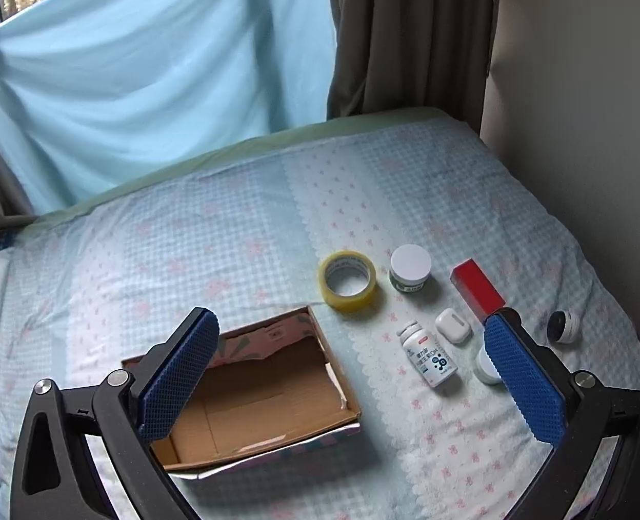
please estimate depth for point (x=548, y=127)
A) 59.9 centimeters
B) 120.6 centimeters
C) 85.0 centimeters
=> A) 59.9 centimeters
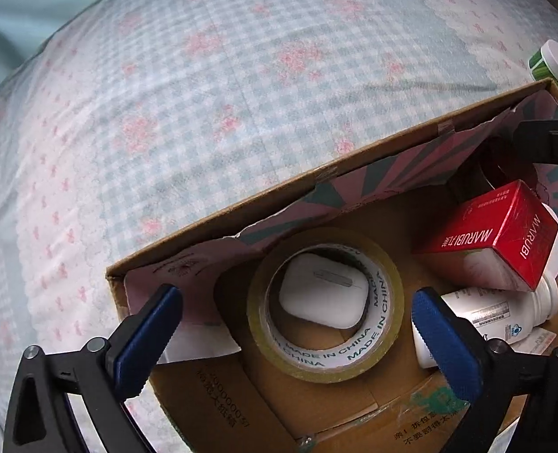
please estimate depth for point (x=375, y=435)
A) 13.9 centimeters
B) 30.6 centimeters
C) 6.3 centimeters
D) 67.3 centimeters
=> A) 13.9 centimeters
